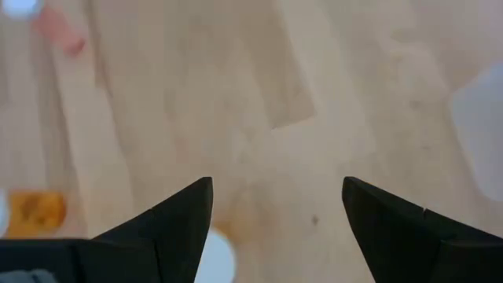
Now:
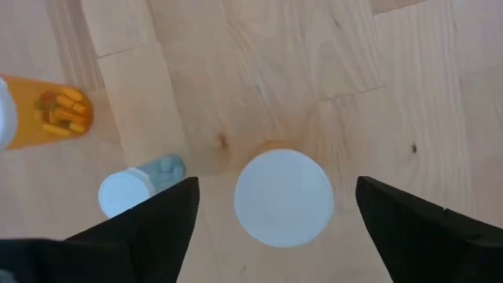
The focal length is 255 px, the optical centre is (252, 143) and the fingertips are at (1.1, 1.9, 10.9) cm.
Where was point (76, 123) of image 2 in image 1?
[52, 217]
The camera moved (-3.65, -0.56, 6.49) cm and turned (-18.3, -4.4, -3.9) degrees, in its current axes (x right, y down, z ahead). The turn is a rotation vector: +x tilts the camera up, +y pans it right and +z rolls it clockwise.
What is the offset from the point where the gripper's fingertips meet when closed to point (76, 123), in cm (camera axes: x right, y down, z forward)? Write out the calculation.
In image 1: (52, 217)
Lens distortion: small, but the shift is too small to rely on once the turn is undone
Depth ≈ 16.8 cm
Right of the camera = (x - centre x) · depth / focal length = (76 - 252) · 16.8 / 255 = -11.6 cm
Down from the camera = (y - centre y) · depth / focal length = (123 - 143) · 16.8 / 255 = -1.3 cm
Offset = (right, down, depth) - fingertips = (-11.6, -1.3, 16.8) - (1.1, 1.9, 10.9) = (-12.7, -3.2, 5.9) cm
Between the fingers? no
